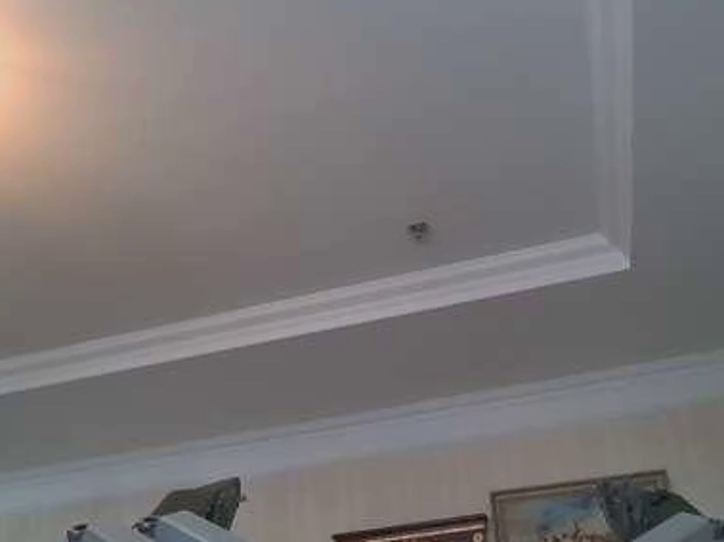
Camera-to-pixel [379, 86] range? Report lengths in m.
~2.18 m
How far is pixel [423, 239] from me, looking through this camera? Report lengths in m.
~2.82 m
Quick check: how far is pixel [379, 86] from pixel [144, 69]? Report lengths in m.
~0.65 m
